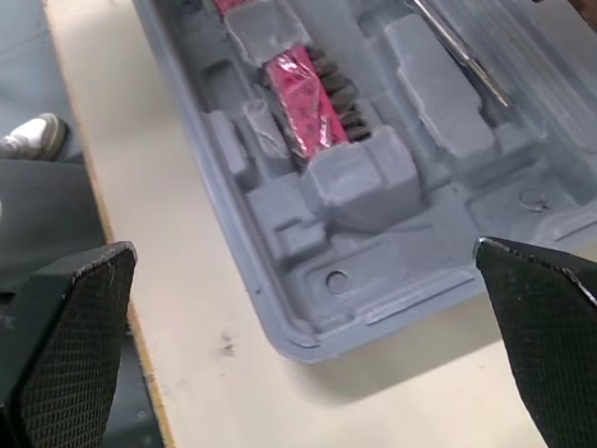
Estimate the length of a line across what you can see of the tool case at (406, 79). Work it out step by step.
Real size ≈ 14.5 cm
Edges: (199, 164), (574, 11)
Size in the image = √((574 - 199)² + (164 - 11)²) = 405 px
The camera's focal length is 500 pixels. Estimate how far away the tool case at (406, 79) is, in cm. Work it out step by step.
Distance from the camera = focal length × real size / size in the image = 500 × 14.5 / 405 = 17.9 cm
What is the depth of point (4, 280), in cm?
30.9
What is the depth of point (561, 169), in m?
0.156
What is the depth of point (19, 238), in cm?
31.3
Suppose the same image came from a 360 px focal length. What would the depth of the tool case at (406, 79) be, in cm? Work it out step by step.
Distance from the camera = focal length × real size / size in the image = 360 × 14.5 / 405 = 12.9 cm
